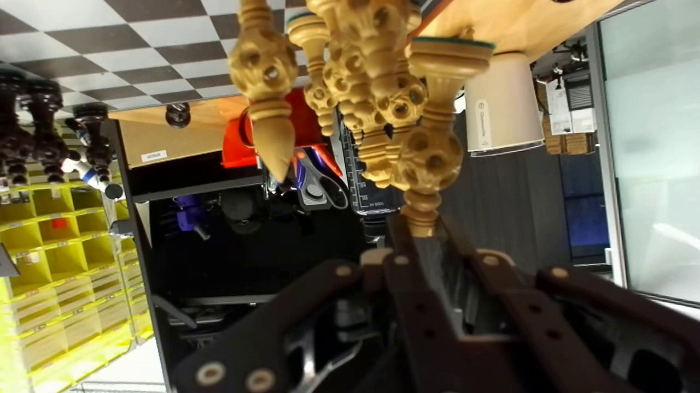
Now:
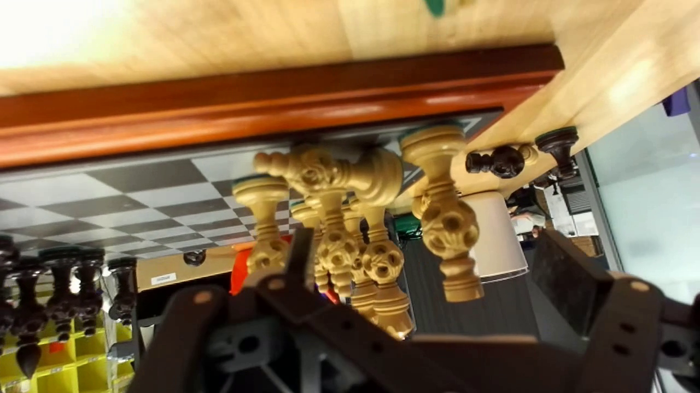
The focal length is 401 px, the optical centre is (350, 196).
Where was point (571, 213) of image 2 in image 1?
[570, 109]
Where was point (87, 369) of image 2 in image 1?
[92, 244]
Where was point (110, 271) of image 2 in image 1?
[77, 119]
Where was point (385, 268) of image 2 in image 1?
[404, 107]
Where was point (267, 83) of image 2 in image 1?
out of view
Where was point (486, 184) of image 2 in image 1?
[515, 38]
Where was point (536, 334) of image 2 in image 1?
[529, 218]
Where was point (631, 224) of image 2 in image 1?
[631, 121]
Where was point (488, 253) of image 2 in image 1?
[504, 123]
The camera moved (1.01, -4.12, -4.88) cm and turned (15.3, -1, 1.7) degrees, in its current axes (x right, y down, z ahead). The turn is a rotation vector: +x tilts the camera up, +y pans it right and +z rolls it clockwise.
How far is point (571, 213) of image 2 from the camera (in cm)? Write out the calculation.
In image 1: (570, 109)
Lens distortion: small
With the camera's turn undone = (570, 109) rotated by (-15.3, 1, -1.7) degrees = (573, 211)
Shift in x = 573 - 571 = 2 px, too small to triangulate
Depth ≈ 497.5 cm
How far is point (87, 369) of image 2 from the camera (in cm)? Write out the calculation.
In image 1: (92, 244)
Lens distortion: small
With the camera's turn undone = (92, 244) rotated by (-15.3, 1, -1.7) degrees = (86, 366)
Shift in y = 366 - 369 = -3 px, too small to triangulate
Depth ≈ 362.4 cm
